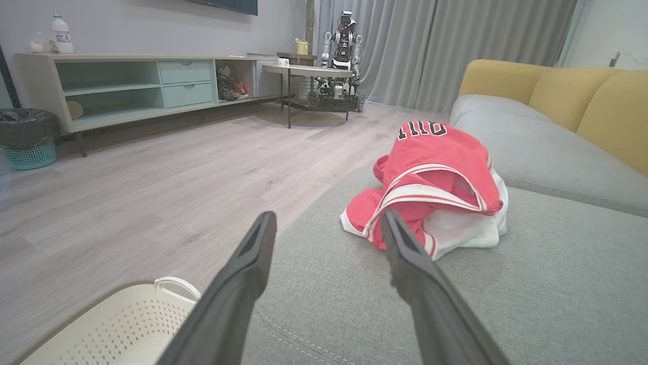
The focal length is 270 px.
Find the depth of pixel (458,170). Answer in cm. Its depth is about 32.5 centimeters.
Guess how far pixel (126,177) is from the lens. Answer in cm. It's 126.3 centimeters away.
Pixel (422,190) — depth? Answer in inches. Roughly 11.6 inches.
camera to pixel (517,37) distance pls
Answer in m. Looks like 3.084 meters.
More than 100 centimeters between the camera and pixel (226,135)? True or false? True
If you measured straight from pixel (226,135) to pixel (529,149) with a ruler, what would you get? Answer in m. roughly 1.805 meters
